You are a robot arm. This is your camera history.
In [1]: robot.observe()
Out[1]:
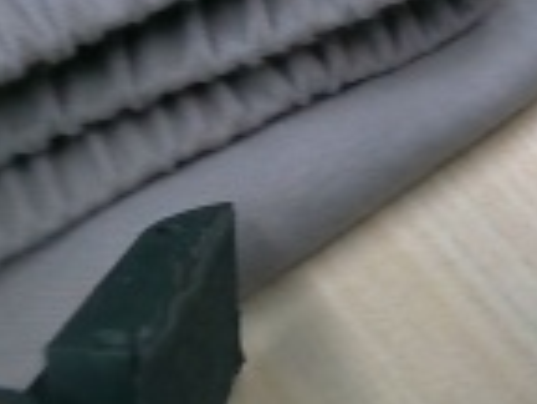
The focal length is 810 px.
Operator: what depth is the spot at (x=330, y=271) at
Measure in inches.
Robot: That's 4.5 inches.
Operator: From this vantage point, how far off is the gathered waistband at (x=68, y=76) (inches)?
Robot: Depth: 4.4 inches.
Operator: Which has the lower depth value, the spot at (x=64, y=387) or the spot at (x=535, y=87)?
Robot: That would be the spot at (x=64, y=387).
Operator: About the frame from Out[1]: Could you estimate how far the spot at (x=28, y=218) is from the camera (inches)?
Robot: That's 4.5 inches.
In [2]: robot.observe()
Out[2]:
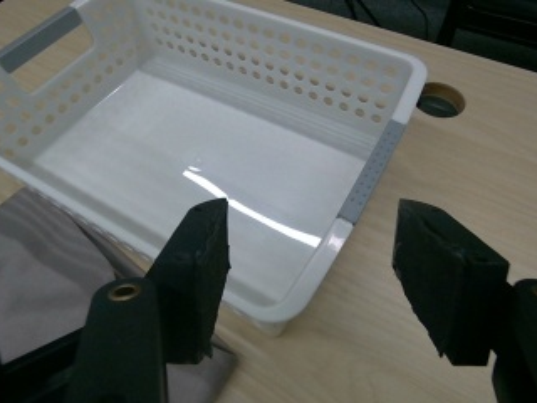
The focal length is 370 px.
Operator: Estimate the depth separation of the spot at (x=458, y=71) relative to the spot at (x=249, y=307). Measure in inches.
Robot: About 7.7 inches.
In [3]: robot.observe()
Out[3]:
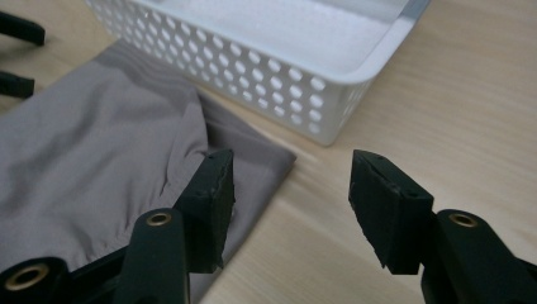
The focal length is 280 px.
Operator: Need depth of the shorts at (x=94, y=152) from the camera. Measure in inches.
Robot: 8.4 inches from the camera.
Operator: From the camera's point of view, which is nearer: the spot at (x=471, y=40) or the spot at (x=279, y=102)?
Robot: The spot at (x=279, y=102) is closer.
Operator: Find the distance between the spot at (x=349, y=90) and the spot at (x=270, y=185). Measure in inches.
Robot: Looks like 3.3 inches.
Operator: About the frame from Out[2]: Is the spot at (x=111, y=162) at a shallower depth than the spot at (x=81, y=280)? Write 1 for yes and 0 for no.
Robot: 0
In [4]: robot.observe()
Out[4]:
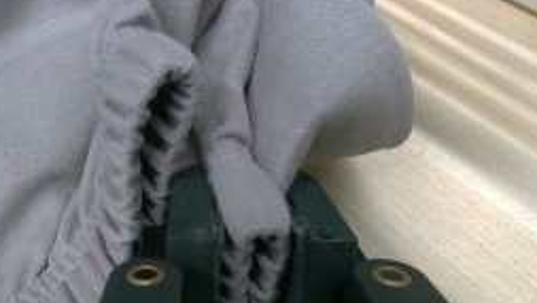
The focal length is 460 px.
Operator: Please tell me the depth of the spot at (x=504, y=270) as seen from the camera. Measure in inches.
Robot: That's 5.2 inches.
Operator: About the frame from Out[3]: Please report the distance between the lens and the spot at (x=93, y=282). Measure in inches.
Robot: 2.4 inches, roughly.
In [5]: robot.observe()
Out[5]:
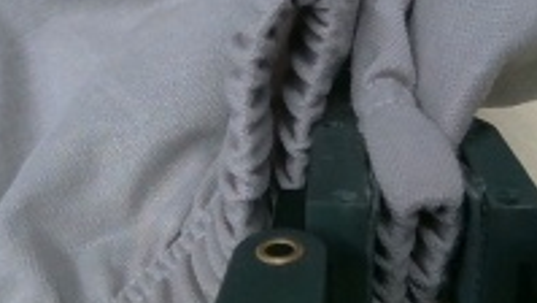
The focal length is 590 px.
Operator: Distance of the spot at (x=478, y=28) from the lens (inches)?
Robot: 3.5 inches.
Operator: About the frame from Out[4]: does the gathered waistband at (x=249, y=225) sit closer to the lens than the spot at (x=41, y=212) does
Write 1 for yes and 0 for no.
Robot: 1
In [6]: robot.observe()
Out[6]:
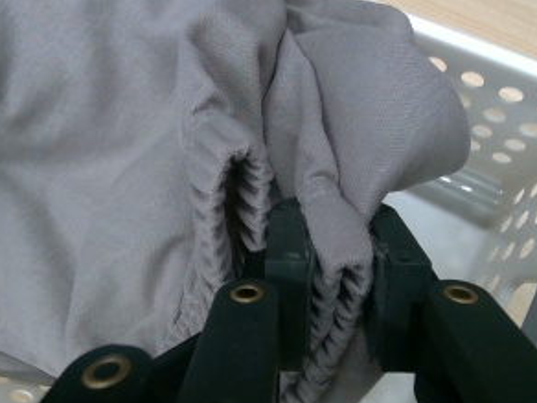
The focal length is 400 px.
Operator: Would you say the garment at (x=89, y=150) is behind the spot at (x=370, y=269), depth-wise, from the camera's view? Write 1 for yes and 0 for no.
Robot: 1
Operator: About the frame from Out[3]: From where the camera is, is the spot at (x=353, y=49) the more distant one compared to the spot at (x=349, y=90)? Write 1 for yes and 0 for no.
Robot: 1
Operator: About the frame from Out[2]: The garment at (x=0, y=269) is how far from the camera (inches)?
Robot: Maybe 9.8 inches.
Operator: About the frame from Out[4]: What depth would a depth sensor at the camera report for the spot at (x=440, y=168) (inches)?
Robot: That's 5.6 inches.
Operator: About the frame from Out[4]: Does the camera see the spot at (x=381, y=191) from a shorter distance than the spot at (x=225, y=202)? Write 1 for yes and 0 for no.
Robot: 0
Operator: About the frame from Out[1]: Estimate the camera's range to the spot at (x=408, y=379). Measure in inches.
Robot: 4.2 inches from the camera.
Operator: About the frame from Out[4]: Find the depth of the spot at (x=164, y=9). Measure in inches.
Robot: The camera is 4.1 inches from the spot at (x=164, y=9).
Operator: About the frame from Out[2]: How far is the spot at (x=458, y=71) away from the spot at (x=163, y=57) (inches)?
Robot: Estimated: 12.0 inches.
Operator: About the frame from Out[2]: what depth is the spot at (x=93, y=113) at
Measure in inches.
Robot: I'd say 14.1 inches.
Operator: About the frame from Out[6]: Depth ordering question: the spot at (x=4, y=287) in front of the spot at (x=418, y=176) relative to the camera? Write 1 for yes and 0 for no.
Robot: 0
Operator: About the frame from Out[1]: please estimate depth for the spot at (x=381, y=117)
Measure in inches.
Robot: The depth is 4.6 inches.
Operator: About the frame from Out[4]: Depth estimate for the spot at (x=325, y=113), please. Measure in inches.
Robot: The spot at (x=325, y=113) sits about 3.5 inches away.
